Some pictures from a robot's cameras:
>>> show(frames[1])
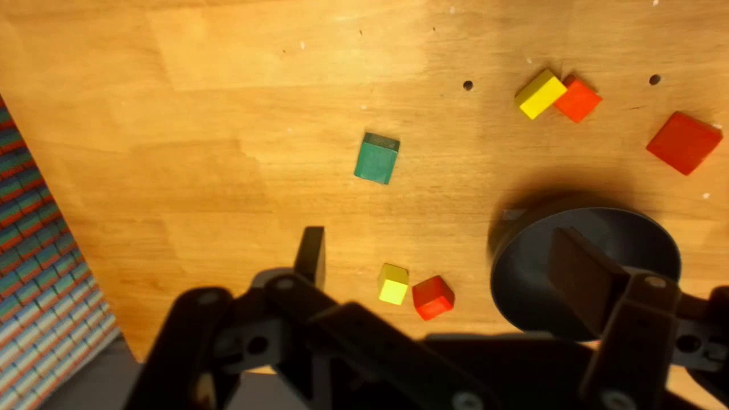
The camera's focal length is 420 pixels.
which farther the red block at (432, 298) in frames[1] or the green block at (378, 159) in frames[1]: red block
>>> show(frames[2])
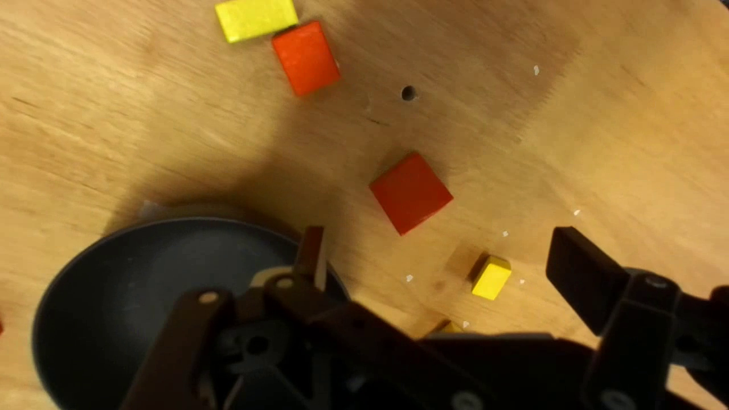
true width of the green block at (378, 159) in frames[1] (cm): 3.7
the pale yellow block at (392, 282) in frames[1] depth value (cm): 49.3
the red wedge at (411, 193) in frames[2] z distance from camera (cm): 26.4
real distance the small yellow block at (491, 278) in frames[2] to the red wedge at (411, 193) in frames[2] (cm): 10.2
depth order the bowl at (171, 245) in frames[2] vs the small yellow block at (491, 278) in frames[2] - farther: small yellow block
